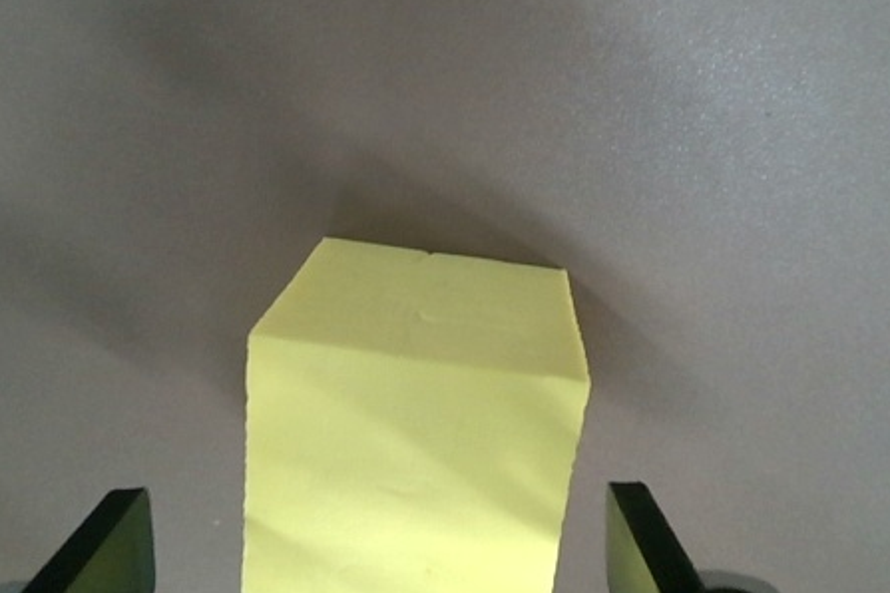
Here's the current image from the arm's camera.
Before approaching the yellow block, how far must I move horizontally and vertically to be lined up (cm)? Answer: Move 0.8 centimetres right and 3.3 centimetres up to align with the yellow block.
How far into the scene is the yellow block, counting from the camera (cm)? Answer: Looks like 13.7 centimetres.
